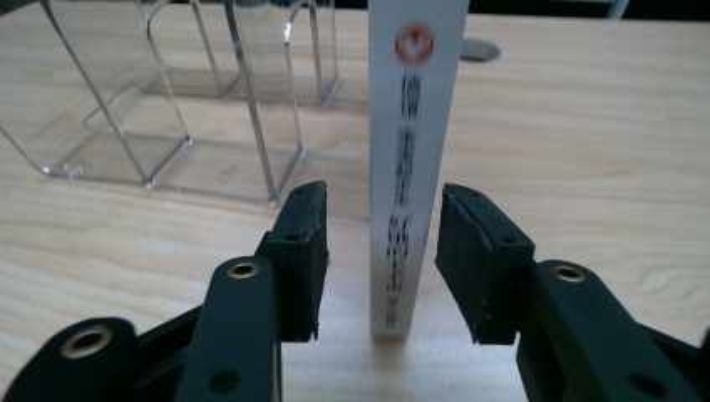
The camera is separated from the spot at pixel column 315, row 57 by twenty-five centimetres.
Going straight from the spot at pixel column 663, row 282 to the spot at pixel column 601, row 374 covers sixteen centimetres.
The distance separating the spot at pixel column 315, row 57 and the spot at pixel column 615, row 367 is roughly twenty-four centimetres.
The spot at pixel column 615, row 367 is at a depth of five centimetres.
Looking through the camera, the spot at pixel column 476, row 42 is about thirty-four centimetres away.
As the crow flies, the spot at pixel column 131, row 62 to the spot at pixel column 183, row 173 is seven centimetres.
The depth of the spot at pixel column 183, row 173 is twenty-three centimetres.
